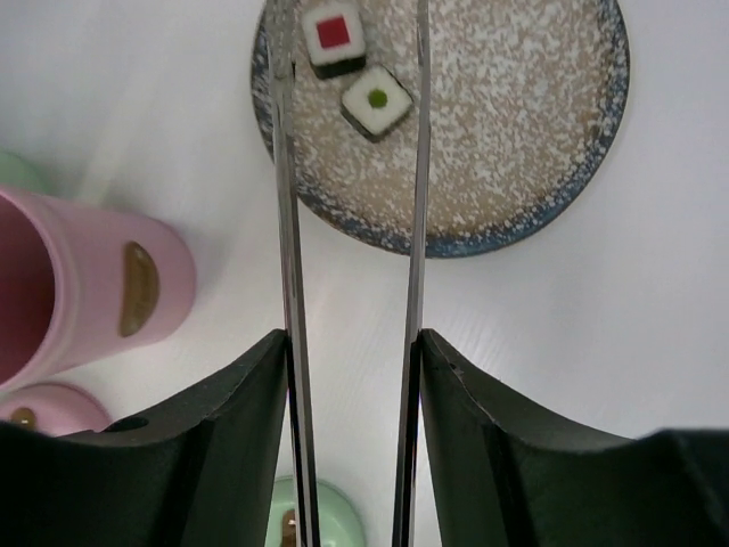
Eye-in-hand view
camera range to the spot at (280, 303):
35.1cm
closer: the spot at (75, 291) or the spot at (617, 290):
the spot at (75, 291)
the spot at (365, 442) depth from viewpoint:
35.1cm
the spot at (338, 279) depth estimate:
34.9cm
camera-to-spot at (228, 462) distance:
7.9cm
